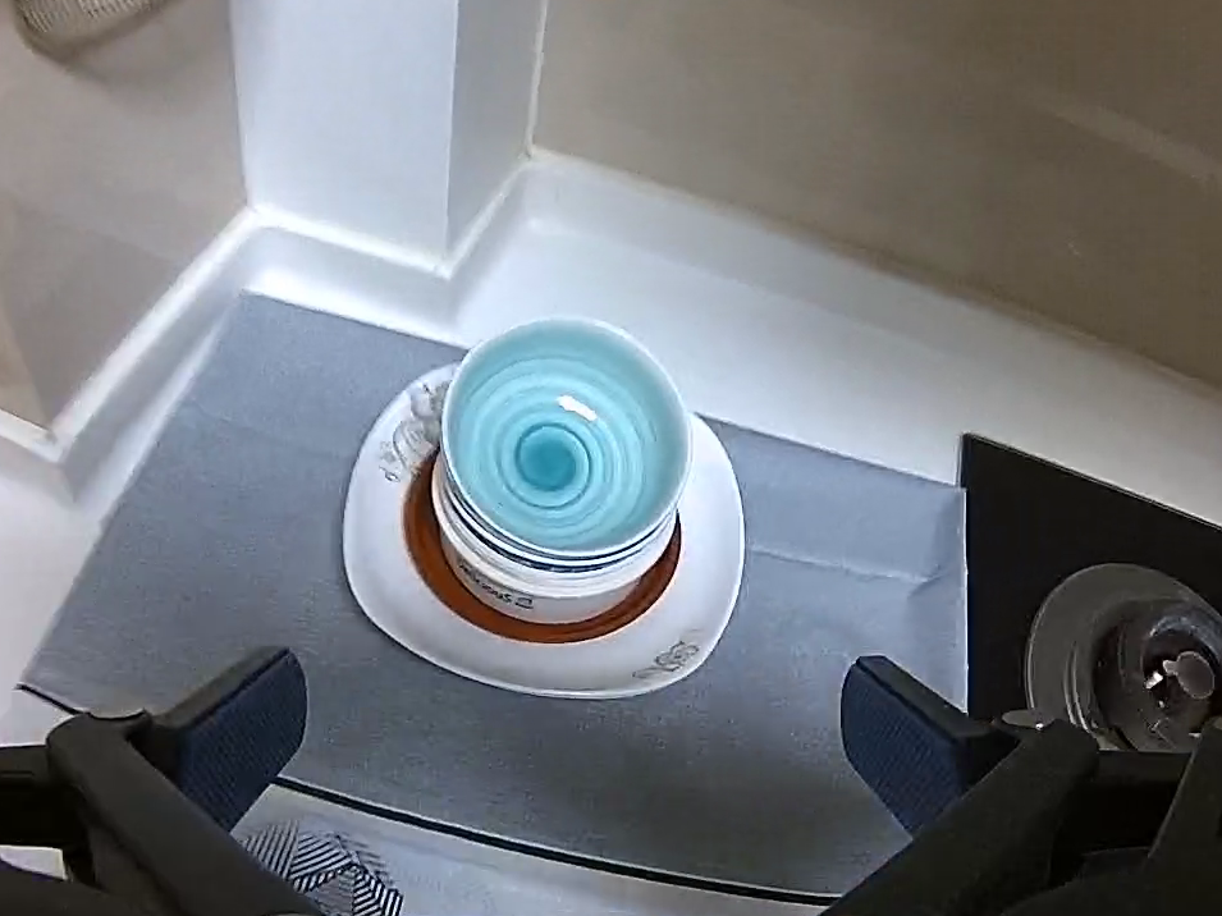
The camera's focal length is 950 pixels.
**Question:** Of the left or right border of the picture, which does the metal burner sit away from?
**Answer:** Left

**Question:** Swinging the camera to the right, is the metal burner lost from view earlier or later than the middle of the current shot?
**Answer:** Later

